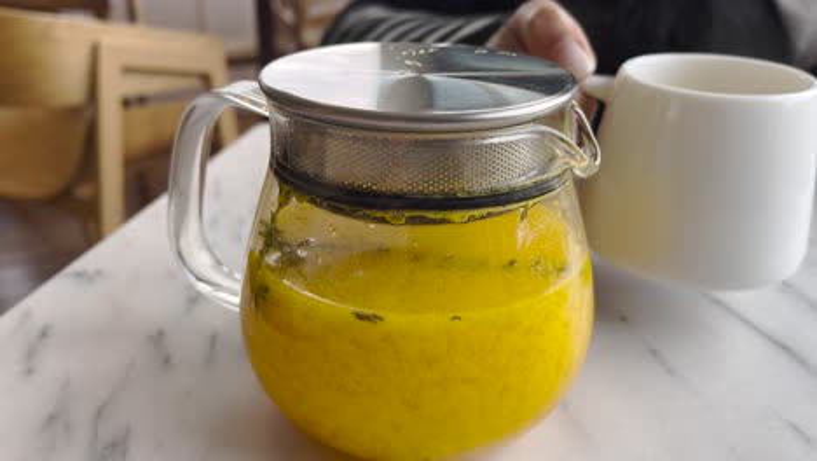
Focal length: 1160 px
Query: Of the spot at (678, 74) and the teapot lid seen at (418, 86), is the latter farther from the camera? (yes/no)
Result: no
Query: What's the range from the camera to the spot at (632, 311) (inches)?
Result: 17.1 inches
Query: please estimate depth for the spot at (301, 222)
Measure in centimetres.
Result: 33.3 centimetres
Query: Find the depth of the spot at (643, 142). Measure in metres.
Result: 0.391 metres
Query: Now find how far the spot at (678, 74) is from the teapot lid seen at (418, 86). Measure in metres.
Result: 0.152 metres
